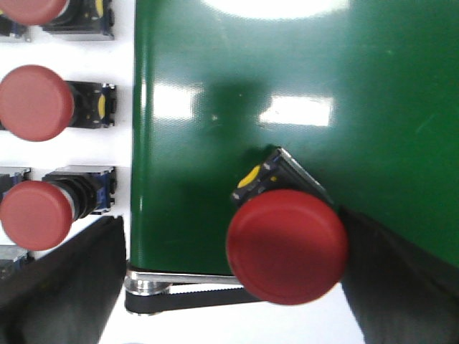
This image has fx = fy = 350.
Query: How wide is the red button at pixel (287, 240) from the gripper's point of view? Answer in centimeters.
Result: About 3.7 centimeters, judging by the image.
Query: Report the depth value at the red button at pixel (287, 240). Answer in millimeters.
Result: 108 millimeters.
